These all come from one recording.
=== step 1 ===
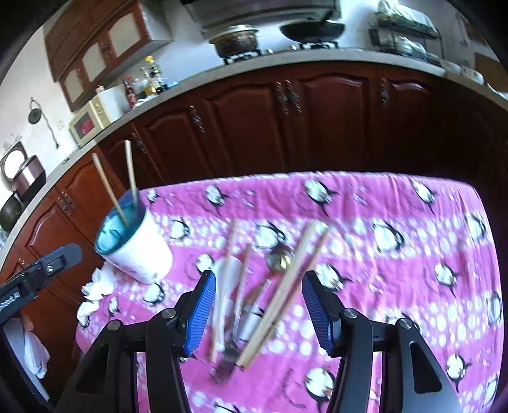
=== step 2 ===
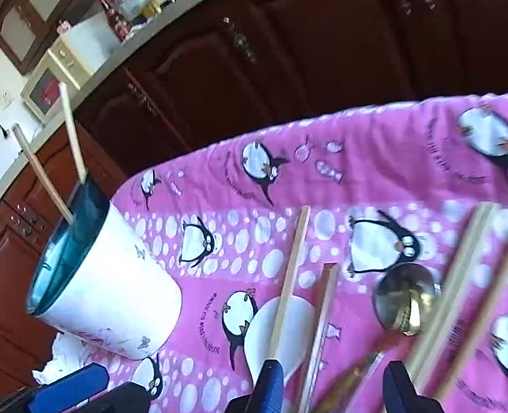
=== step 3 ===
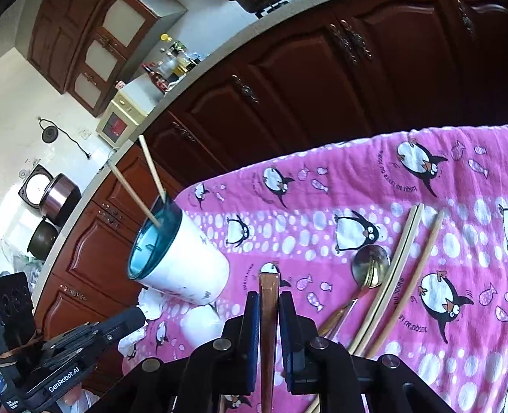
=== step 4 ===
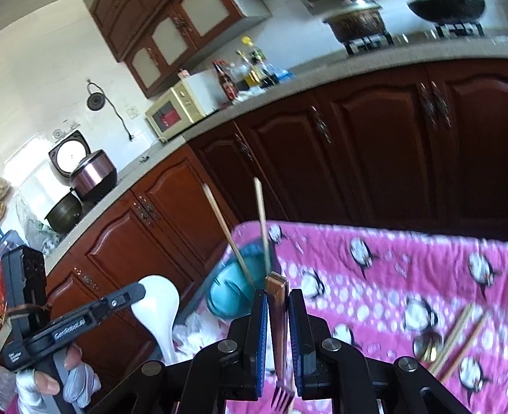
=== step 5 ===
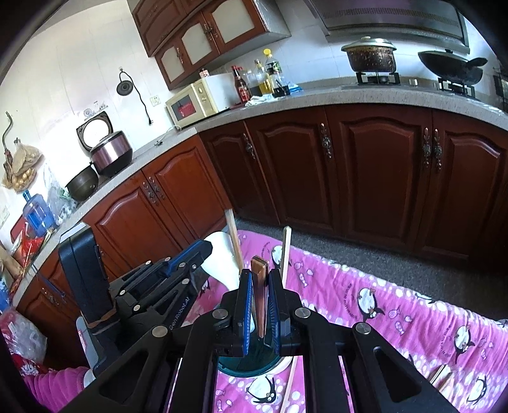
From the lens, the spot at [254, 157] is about 38 inches away.
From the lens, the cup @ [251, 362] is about 7 inches away.
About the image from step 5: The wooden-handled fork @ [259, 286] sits 4 inches from the camera.
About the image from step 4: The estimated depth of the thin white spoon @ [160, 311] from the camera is 9 inches.
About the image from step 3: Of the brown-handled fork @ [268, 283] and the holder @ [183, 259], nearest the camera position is the brown-handled fork.
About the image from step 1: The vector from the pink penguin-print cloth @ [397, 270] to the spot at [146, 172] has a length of 50 inches.
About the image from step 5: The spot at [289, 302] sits 3 inches from the camera.
